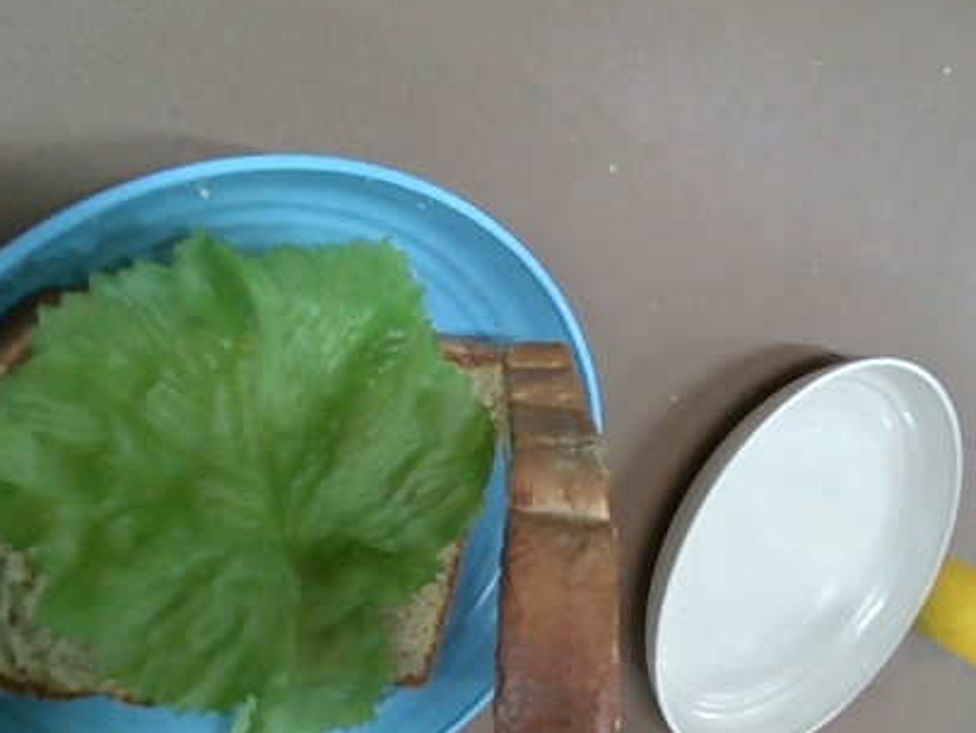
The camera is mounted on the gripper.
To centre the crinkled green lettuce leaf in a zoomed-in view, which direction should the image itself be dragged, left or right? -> right
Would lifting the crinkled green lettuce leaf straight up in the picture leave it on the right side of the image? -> no
